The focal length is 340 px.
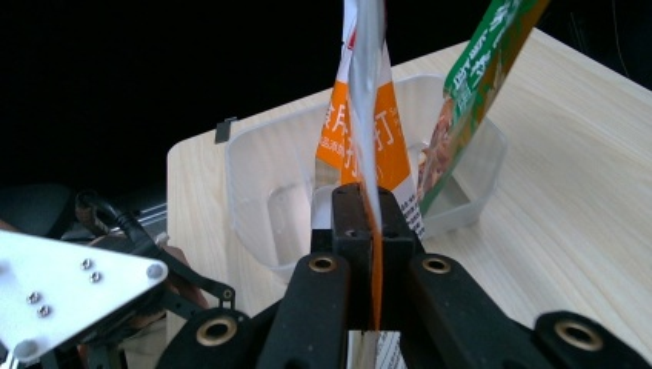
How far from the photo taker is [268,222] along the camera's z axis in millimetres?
375

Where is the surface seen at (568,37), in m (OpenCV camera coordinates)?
(0.869, -0.526, 1.189)

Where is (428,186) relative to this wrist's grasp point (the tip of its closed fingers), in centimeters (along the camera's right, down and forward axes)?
(8.0, -0.5, 17.8)

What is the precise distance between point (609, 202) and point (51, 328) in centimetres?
43.4

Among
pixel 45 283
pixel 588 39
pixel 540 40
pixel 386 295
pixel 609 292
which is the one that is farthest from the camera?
pixel 588 39

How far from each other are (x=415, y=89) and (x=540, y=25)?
3.943ft

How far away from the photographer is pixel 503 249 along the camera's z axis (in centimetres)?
30.9

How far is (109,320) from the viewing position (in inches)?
6.58

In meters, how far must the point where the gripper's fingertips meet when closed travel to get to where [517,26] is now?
0.148

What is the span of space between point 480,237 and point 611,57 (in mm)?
1269

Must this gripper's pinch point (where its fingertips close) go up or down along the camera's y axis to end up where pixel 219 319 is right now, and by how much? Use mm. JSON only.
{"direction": "down", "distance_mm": 17}

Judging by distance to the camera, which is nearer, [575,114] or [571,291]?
[571,291]

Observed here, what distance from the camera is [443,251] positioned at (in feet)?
1.043

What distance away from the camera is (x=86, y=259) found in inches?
6.27

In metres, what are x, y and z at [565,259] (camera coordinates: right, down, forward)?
(0.211, 0.066, 0.293)

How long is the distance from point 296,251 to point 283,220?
0.044 meters

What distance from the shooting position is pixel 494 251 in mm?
310

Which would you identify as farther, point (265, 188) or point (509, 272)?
point (265, 188)

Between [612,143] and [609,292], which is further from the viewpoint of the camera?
[612,143]

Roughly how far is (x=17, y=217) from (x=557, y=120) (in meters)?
0.632

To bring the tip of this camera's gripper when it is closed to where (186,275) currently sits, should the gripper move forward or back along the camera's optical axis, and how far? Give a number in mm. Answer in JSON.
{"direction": "forward", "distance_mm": 98}

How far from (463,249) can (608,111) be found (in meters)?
0.262

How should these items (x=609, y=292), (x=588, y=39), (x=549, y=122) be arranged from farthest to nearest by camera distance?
(x=588, y=39)
(x=549, y=122)
(x=609, y=292)

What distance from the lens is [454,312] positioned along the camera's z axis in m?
0.056

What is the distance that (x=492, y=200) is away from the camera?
34.4 centimetres

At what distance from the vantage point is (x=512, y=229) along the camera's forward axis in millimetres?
319

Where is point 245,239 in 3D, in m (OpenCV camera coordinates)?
(-0.067, 0.046, 0.280)
